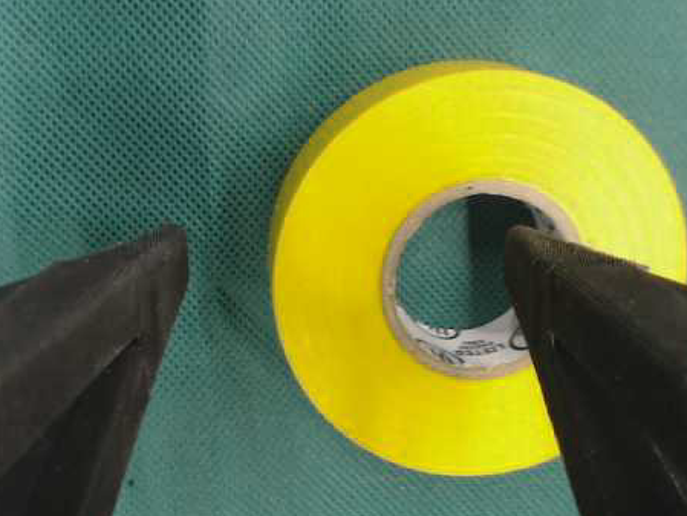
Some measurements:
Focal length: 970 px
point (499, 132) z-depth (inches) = 6.4
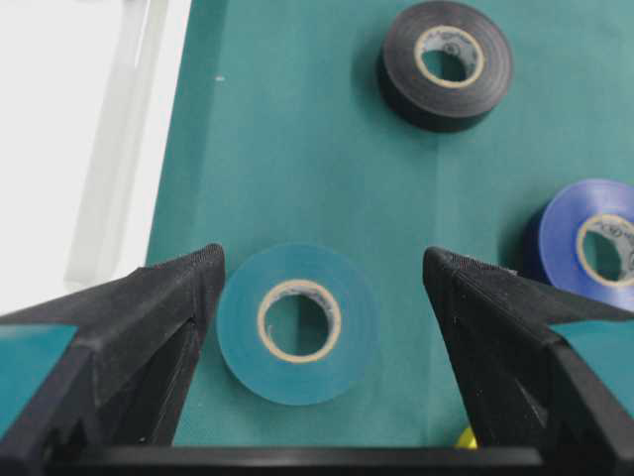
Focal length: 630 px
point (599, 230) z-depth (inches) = 12.8
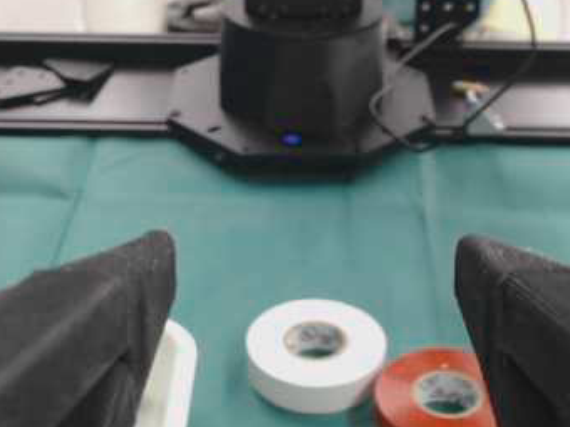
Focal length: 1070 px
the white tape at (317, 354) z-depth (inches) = 23.7
